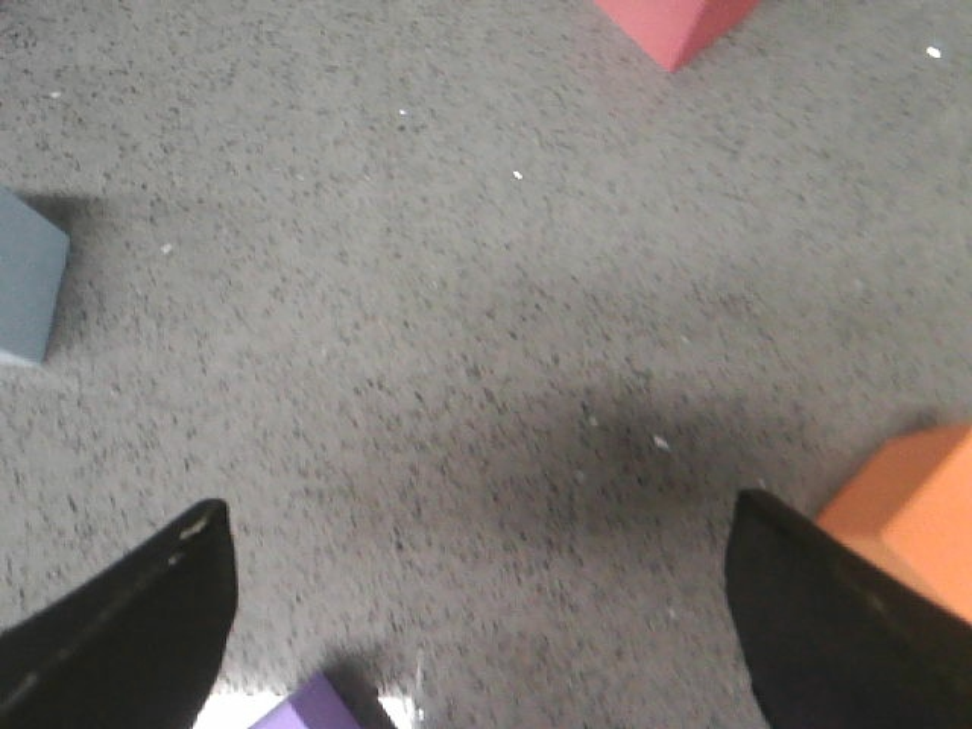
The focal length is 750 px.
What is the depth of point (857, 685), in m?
0.08
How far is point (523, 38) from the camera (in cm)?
36.7
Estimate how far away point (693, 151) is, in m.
0.36
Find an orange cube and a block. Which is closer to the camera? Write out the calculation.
Orange cube: pixel (902, 512), depth ~ 25.4 cm
Block: pixel (32, 243), depth ~ 30.2 cm
Compare the depths: 25.4 < 30.2
Closer: orange cube
